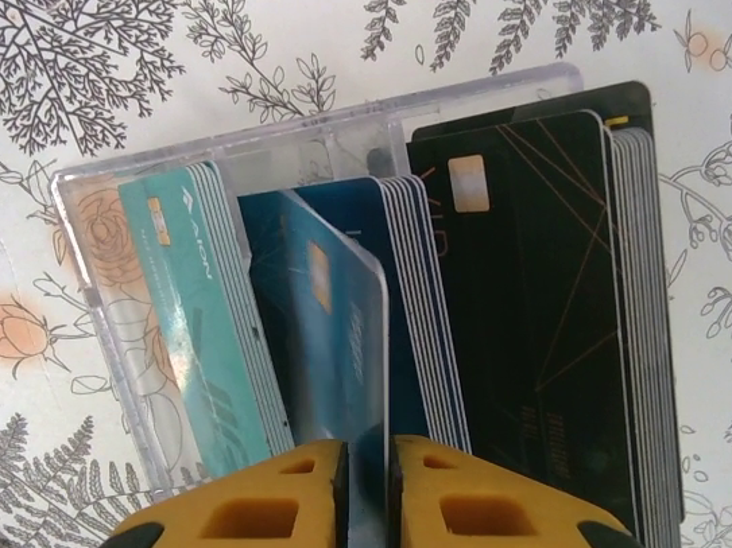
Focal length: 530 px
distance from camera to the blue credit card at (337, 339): 9 cm
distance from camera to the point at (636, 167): 9 cm
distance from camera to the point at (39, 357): 15 cm
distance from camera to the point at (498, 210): 10 cm
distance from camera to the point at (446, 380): 10 cm
